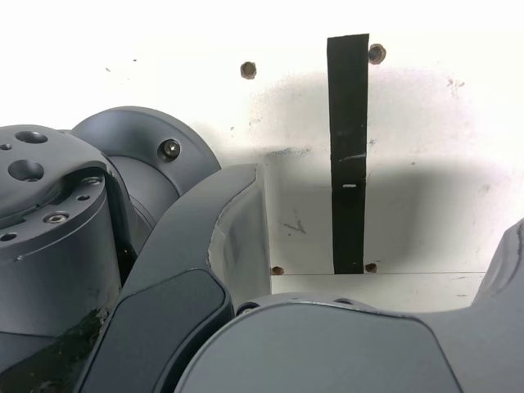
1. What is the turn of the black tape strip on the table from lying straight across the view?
Roughly 83 degrees.
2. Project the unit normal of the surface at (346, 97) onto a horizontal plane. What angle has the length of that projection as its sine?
Roughly 0 degrees.
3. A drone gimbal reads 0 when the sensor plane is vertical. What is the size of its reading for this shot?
Roughly 61 degrees.
